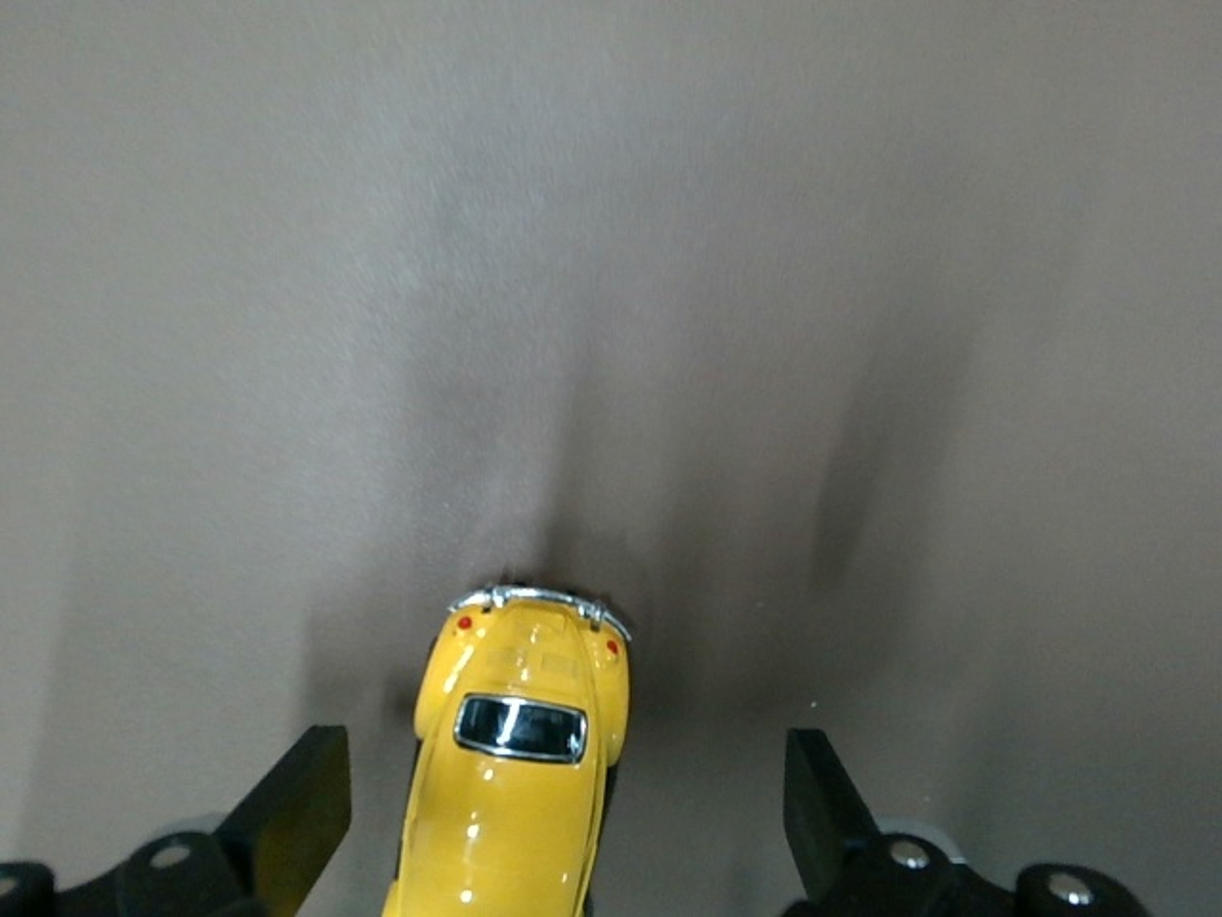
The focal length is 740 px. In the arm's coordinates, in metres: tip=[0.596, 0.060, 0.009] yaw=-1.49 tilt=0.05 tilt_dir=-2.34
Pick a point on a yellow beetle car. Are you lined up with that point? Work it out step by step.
Yellow beetle car: pixel (524, 688)
Where the gripper would land: (570, 746)
Error right in the picture: about -0.007 m
Error up in the picture: about 0.022 m
Picture right, in the arm's axes = (cos(yaw), sin(yaw)) = (cos(-1.49), sin(-1.49)) = (0.081, -0.997)
Picture up, in the arm's axes = (-sin(yaw), cos(yaw)) = (0.997, 0.081)
Move = error right * picture right + error up * picture up = -0.007 * (0.081, -0.997) + 0.022 * (0.997, 0.081) = (0.021, 0.009) m
New position = tip + move = (0.596, 0.060) + (0.021, 0.009) = (0.617, 0.069) m
Distance to move = sqrt(0.021^2 + 0.009^2) = 0.023 m
Lined up (within 0.02 m)? 0.023 >= 0.02, so no
